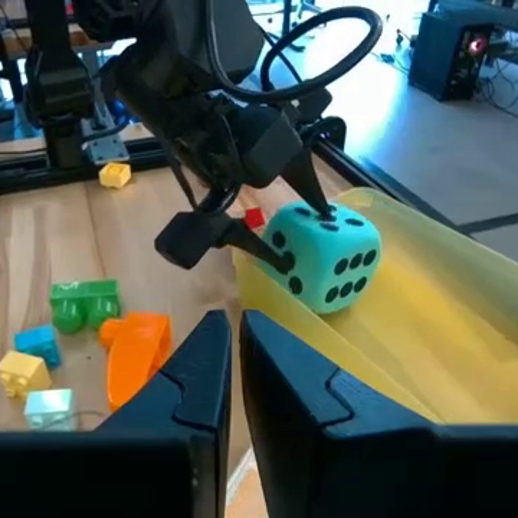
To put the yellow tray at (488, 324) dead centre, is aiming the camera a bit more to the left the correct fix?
No
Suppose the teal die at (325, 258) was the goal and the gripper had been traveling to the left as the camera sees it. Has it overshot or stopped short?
Overshot
